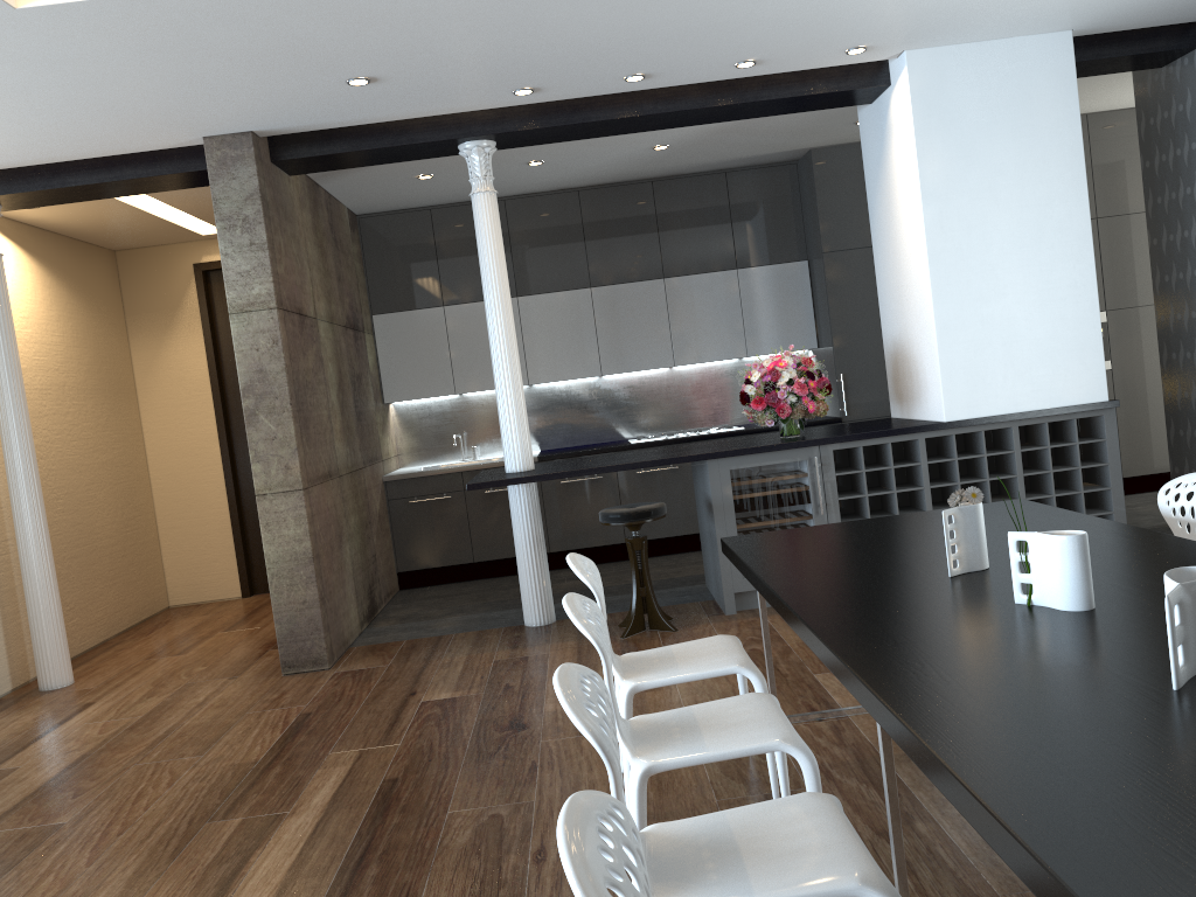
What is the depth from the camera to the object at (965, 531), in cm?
291.5
